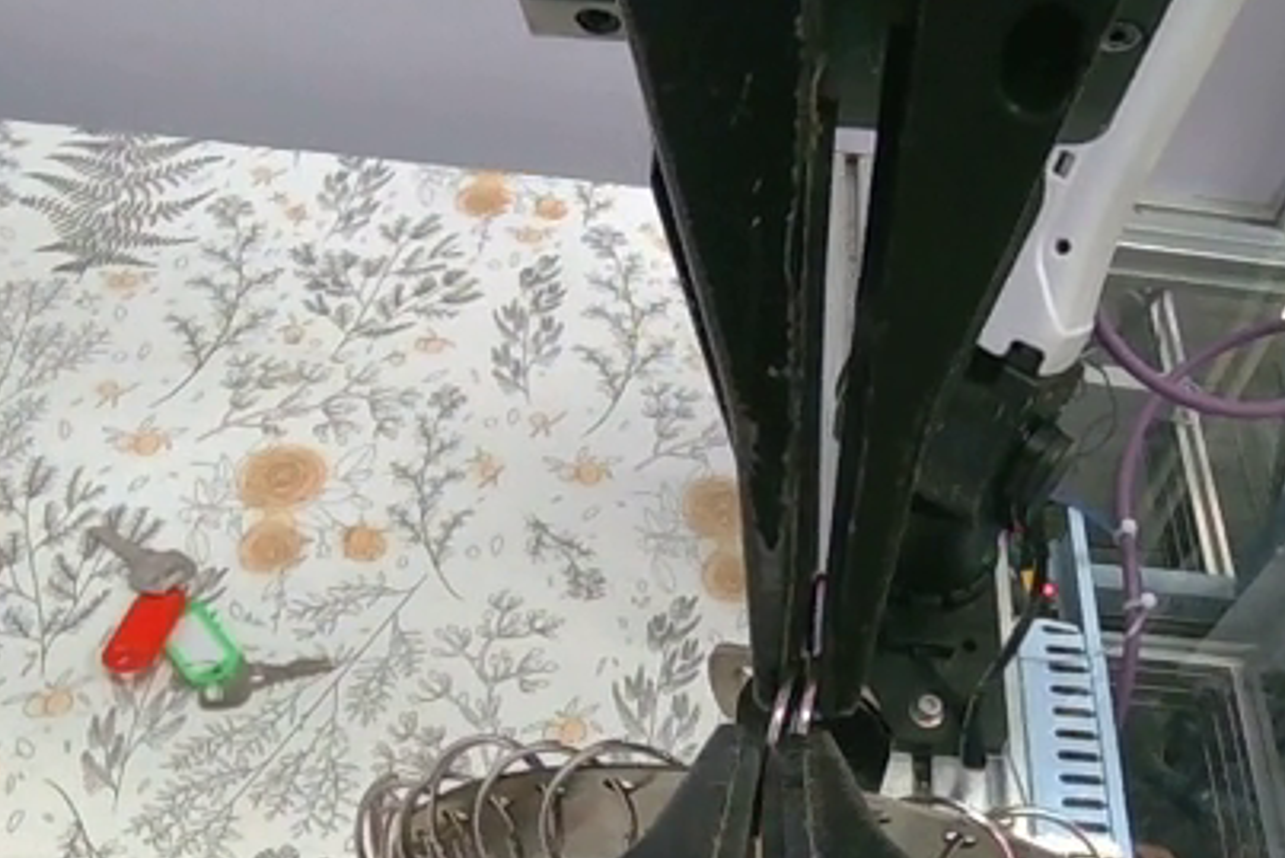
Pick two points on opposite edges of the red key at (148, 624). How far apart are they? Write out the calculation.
Actual span ≈ 4.0 cm
Opposite edges: (116, 674), (171, 592)
Apparent span = √((171 − 116)² + (674 − 592)²) = 99 px
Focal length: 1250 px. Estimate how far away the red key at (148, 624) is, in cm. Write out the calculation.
Depth = focal length × actual span / apparent span = 1250 × 4.0 / 99 = 50.5 cm
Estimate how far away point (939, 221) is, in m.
0.114
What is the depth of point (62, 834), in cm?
45.4
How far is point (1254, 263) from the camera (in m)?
0.748
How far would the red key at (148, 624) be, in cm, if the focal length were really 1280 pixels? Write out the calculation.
Depth = focal length × actual span / apparent span = 1280 × 4.0 / 99 = 51.7 cm
